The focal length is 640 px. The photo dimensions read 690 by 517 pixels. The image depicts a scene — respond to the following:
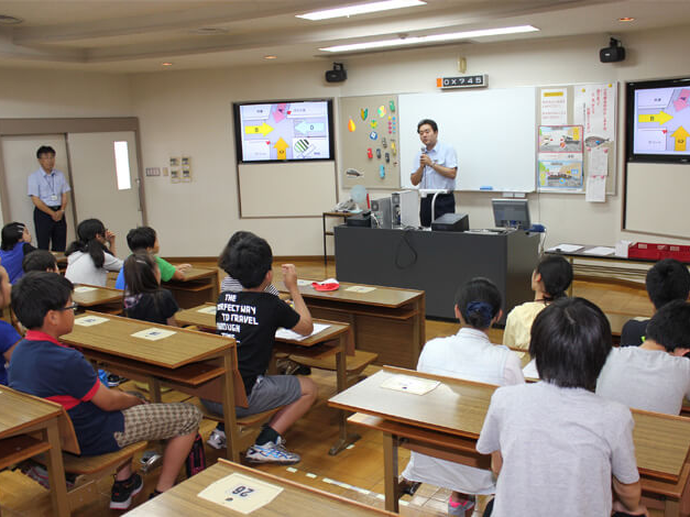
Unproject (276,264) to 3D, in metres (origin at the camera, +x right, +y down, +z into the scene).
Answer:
(-0.94, 0.08, 8.87)

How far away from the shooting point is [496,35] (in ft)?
21.9

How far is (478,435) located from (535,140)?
224 inches

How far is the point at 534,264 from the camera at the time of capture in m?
5.92

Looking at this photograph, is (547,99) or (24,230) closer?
(24,230)

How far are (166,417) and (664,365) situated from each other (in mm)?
1990

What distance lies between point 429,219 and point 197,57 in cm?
332

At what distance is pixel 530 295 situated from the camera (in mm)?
5816

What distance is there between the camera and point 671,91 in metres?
6.21

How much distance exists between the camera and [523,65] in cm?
707

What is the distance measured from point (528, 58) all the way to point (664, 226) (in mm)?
2291

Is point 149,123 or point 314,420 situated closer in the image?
point 314,420

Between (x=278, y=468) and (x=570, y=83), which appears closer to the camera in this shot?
(x=278, y=468)

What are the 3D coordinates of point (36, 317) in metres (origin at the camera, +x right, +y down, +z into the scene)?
(-1.17, 0.22, 2.46)

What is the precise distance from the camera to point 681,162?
6.21 metres

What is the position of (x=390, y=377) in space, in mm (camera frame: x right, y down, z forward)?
(177, 468, 2523)

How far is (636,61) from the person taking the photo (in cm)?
641

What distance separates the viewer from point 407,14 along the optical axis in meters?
6.24

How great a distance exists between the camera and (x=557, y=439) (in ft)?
4.93

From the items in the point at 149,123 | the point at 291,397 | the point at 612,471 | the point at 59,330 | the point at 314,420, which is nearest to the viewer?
the point at 612,471

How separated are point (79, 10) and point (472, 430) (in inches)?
210

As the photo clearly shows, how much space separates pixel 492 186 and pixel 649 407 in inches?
212

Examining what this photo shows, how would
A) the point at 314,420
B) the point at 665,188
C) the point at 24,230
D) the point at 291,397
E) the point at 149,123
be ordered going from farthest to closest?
the point at 149,123
the point at 665,188
the point at 24,230
the point at 314,420
the point at 291,397
